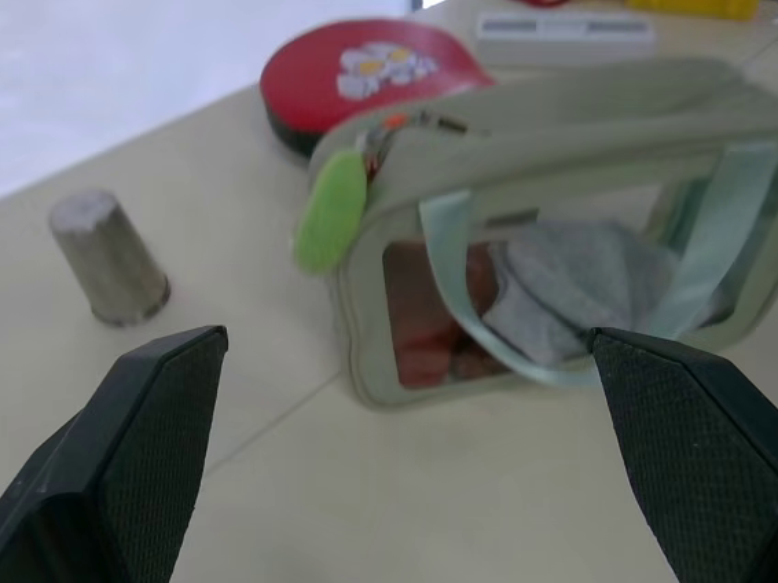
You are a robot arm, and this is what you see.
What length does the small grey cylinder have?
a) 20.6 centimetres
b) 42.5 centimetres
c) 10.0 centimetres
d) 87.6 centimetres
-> c
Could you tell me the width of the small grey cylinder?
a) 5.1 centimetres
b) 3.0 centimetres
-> a
